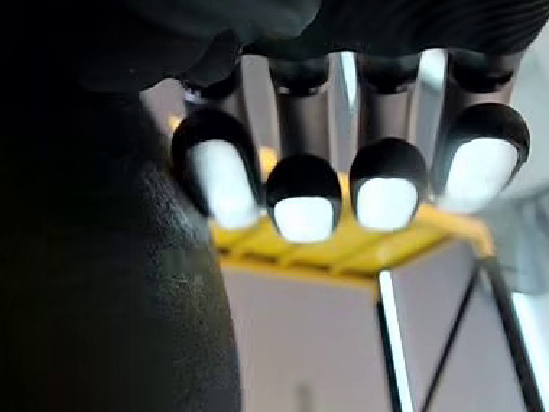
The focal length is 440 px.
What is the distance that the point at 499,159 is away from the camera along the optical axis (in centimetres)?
10.0

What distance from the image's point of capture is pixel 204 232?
8.4 centimetres

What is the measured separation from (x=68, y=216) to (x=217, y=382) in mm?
33

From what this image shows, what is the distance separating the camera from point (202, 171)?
0.097 metres

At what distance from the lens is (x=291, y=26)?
0.064m

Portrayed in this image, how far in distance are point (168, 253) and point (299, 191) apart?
0.054 meters

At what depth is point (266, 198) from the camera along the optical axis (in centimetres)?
11.3

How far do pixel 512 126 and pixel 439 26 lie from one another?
3.3 cm

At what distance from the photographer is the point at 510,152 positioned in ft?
0.323

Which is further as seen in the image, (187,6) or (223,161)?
(223,161)

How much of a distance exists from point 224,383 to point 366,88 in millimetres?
85

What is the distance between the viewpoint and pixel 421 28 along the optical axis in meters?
0.082

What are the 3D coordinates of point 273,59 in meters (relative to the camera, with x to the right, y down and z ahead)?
(0.000, -0.037, 0.114)

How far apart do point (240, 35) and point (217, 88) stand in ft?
0.120

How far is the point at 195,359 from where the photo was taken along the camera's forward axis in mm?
65

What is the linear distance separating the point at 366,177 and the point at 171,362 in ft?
0.232

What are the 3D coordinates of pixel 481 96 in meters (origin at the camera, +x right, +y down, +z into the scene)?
(0.048, -0.025, 0.098)

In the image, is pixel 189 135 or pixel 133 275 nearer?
pixel 133 275

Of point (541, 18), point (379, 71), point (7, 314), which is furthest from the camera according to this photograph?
point (379, 71)

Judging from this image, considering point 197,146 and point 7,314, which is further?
point 197,146

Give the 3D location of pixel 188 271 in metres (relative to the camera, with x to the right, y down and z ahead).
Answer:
(-0.013, 0.010, 0.068)

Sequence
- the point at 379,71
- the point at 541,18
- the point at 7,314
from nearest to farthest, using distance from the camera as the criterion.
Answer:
the point at 7,314, the point at 541,18, the point at 379,71

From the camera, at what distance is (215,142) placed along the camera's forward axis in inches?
3.78
